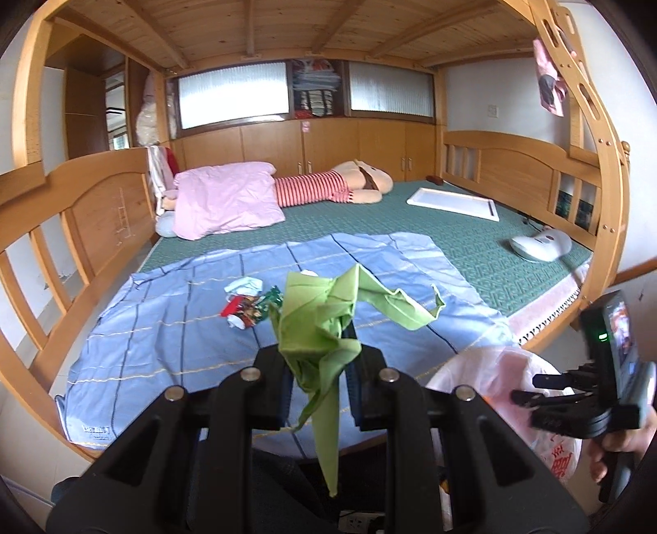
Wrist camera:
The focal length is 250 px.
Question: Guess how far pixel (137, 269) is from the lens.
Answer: 0.818 metres.

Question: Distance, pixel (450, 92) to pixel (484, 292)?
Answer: 1.684 metres.

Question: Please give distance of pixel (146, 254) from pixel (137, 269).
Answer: 0.112 metres.

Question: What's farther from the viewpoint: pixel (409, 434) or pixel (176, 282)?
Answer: Pixel (176, 282).

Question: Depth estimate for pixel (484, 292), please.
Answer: 0.552 metres.

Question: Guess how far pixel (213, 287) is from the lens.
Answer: 0.641 metres.

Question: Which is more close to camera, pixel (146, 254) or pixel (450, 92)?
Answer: Pixel (146, 254).

